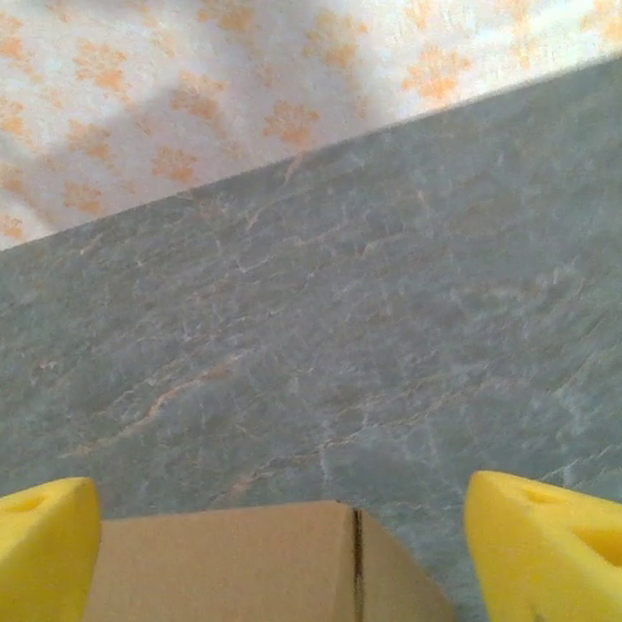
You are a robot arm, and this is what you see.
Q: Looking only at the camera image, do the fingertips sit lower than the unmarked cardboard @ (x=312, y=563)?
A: no
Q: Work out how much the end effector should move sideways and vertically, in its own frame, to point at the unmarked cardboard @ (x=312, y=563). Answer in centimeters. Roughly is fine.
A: 1 right / 6 down
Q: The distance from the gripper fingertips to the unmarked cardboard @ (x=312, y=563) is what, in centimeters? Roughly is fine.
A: 7
